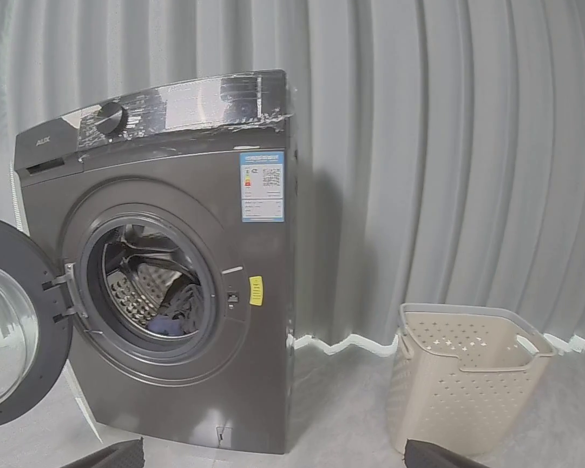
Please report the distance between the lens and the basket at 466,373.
504 millimeters
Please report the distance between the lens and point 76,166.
450 millimeters
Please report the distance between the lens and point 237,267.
482 millimeters
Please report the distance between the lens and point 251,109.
420 millimeters
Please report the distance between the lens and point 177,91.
426 millimeters
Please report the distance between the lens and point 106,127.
419 millimeters
